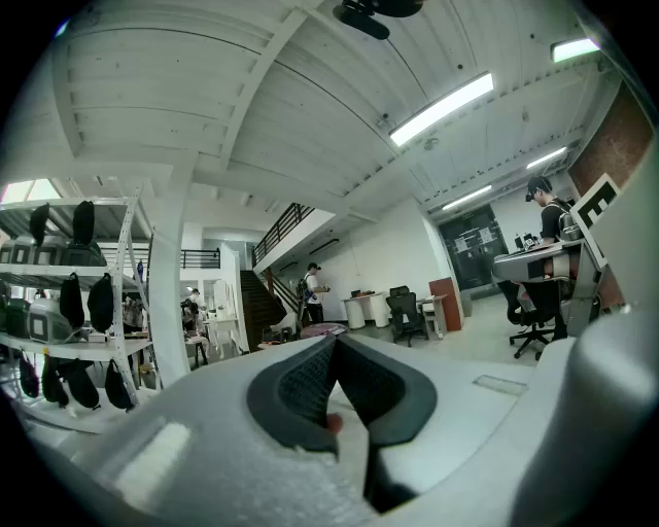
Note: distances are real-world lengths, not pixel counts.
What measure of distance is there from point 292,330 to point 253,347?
1.707 meters

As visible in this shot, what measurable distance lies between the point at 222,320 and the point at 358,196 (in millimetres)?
3636

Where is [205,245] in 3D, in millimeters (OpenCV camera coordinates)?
(-5019, -543, 5169)

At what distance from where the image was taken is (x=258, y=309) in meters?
4.112

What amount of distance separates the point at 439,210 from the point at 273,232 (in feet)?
16.958

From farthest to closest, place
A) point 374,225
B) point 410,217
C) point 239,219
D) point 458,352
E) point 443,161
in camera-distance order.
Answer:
point 239,219 > point 374,225 > point 410,217 > point 443,161 > point 458,352

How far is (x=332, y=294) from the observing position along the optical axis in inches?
178.38

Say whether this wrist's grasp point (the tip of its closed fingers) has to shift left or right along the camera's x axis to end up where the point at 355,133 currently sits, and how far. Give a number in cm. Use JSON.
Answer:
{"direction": "right", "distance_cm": 27.9}

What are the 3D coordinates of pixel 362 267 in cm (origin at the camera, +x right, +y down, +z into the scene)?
(80.8, 20.4, 385.9)

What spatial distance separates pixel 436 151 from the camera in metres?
1.841

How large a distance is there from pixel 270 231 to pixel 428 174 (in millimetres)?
5066

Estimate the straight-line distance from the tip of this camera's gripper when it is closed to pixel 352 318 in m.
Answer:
3.774

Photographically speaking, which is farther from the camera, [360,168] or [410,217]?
[410,217]

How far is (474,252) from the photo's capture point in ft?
12.756

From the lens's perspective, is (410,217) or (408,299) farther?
(410,217)

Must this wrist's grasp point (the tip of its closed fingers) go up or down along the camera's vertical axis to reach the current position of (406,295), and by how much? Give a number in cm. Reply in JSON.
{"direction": "down", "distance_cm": 56.5}

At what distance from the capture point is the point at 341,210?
274.3cm

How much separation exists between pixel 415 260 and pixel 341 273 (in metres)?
2.018

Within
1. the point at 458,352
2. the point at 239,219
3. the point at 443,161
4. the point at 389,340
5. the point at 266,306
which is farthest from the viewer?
the point at 239,219

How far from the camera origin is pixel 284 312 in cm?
436.4

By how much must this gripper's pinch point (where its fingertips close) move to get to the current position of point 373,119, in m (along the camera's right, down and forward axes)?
(0.457, -1.591, 1.217)

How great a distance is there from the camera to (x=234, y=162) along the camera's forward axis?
1.493 meters

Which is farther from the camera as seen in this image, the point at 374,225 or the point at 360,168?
the point at 374,225

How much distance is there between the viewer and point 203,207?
4709mm

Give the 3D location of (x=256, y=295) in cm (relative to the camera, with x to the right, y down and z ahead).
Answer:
(-239.9, 119.7, 464.6)

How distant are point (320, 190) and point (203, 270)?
16.840ft

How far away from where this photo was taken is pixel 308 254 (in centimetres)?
517.1
